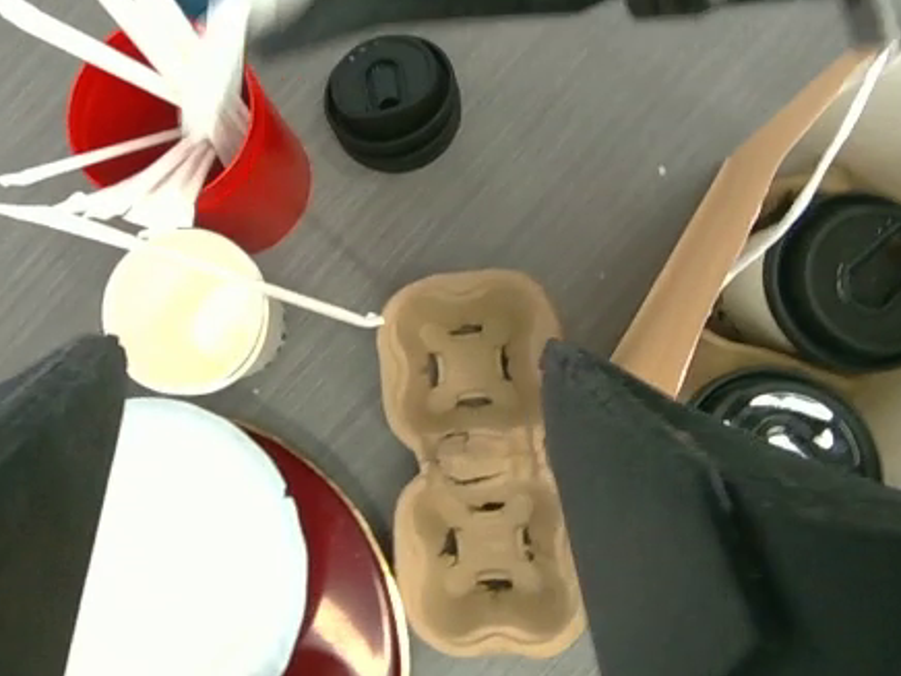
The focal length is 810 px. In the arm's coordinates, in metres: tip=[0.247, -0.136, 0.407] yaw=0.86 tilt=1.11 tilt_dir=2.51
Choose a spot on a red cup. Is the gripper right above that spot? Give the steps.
Red cup: at (253, 199)
Spot straight below the gripper: (433, 411)
Error right in the picture ≈ -0.097 m
Error up in the picture ≈ 0.119 m
Picture right, in the arm's axes = (cos(yaw), sin(yaw)) = (cos(0.86), sin(0.86)) = (0.652, 0.758)
Picture up, in the arm's axes = (-sin(yaw), cos(yaw)) = (-0.758, 0.652)
Move = error right * picture right + error up * picture up = -0.097 * (0.652, 0.758) + 0.119 * (-0.758, 0.652) = (-0.153, 0.004) m
Target = tip + move = (0.247, -0.136) + (-0.153, 0.004) = (0.094, -0.132) m
Length of the move = sqrt((-0.153)^2 + 0.004^2) = 0.153 m
Lined up (within 0.02 m)? 0.153 >= 0.02, so no
